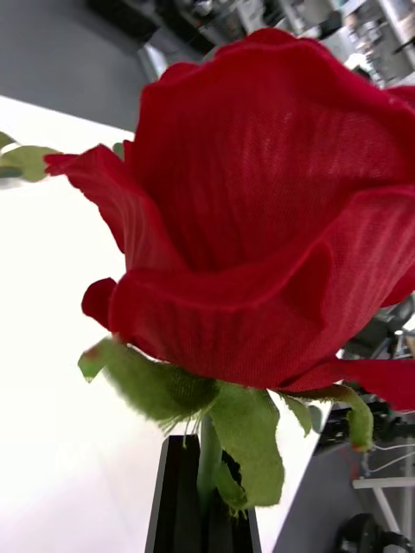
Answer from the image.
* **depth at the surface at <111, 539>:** 0.33 metres.
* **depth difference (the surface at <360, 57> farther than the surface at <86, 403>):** 1.54 metres.
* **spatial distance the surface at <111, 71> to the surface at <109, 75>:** 0.06 metres.
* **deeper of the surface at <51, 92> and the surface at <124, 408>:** The surface at <51, 92>.
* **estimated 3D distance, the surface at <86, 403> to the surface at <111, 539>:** 0.13 metres.
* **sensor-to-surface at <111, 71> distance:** 2.13 metres.
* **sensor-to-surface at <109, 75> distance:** 2.10 metres.
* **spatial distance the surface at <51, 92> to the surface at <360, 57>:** 1.69 metres.
